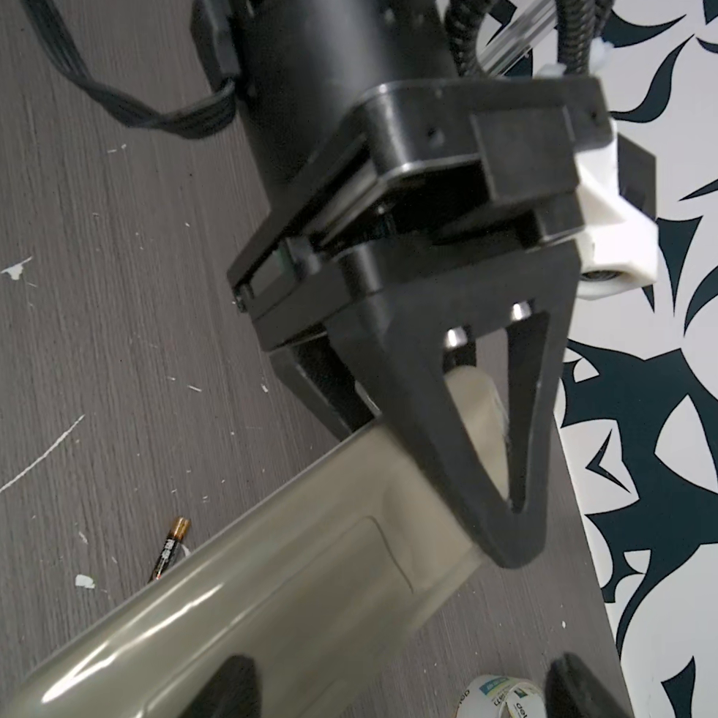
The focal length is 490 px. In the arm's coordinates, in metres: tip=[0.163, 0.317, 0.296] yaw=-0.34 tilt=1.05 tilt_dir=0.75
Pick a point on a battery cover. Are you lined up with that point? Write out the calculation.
Battery cover: at (328, 561)
Spot straight below the gripper: (342, 673)
Gap right in the image ≈ -0.009 m
Gap up in the image ≈ 0.021 m
Image right, in the arm's axes = (cos(yaw), sin(yaw)) = (cos(-0.34), sin(-0.34)) = (0.943, -0.333)
Image up, in the arm's axes = (-sin(yaw), cos(yaw)) = (0.333, 0.943)
Move = gap right · image right + gap up · image up = -0.009 · (0.943, -0.333) + 0.021 · (0.333, 0.943) = (-0.001, 0.023) m
Target = tip + move = (0.163, 0.317) + (-0.001, 0.023) = (0.162, 0.340) m
Length of the move = √((-0.001)² + 0.023²) = 0.023 m
Lined up (within 0.02 m)? 0.023 ≥ 0.02, so no
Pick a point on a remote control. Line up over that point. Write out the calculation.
Remote control: at (222, 623)
Spot straight below the gripper: (342, 673)
Gap right in the image ≈ -0.028 m
Gap up in the image ≈ 0.009 m
Image right, in the arm's axes = (cos(yaw), sin(yaw)) = (cos(-0.34), sin(-0.34)) = (0.943, -0.333)
Image up, in the arm's axes = (-sin(yaw), cos(yaw)) = (0.333, 0.943)
Move = gap right · image right + gap up · image up = -0.028 · (0.943, -0.333) + 0.009 · (0.333, 0.943) = (-0.023, 0.018) m
Target = tip + move = (0.163, 0.317) + (-0.023, 0.018) = (0.140, 0.335) m
Length of the move = √((-0.023)² + 0.018²) = 0.029 m
Lined up to begin with (within 0.02 m)? 0.029 ≥ 0.02, so no
